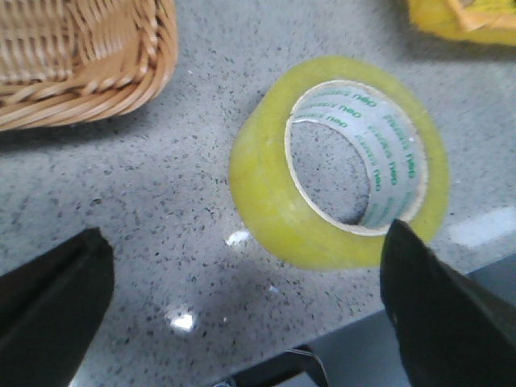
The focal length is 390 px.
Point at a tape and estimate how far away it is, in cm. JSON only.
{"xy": [344, 94], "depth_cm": 22.0}
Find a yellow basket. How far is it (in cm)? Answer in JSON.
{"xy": [477, 20], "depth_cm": 24.1}
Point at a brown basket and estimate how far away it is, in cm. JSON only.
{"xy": [81, 60], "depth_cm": 19.6}
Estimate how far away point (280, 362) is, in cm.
20.3
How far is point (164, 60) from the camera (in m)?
0.159
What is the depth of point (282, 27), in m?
0.267
